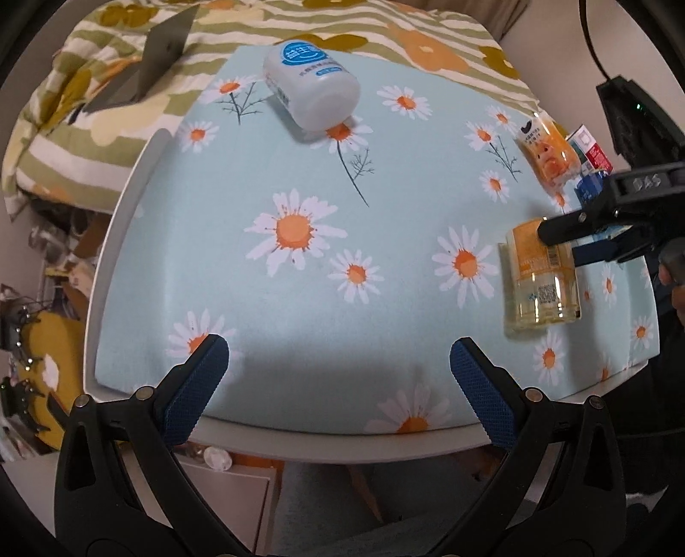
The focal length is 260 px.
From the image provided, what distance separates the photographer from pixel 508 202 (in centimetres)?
22.2

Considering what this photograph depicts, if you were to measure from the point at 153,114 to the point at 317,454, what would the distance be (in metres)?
0.674

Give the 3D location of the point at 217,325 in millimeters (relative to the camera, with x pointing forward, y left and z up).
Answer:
(151, 78, -40)

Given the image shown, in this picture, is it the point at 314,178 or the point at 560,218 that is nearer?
the point at 560,218

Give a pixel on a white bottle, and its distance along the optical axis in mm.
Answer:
(311, 88), 159 mm

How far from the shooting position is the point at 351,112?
8.00 inches

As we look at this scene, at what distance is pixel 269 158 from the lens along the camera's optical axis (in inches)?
7.60

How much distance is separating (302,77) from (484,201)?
18.9cm

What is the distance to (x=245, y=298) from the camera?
15.9cm

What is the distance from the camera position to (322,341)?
15.9 cm

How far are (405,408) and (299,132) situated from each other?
0.228 metres

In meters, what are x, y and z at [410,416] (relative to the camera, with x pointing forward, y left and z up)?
(0.149, -0.046, -0.102)

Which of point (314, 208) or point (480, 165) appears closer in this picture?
point (314, 208)

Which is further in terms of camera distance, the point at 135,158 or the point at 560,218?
the point at 135,158

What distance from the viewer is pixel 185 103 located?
430 mm

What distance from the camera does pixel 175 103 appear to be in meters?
0.428

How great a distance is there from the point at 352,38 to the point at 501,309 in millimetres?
744

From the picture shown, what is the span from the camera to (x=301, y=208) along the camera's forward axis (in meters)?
0.184
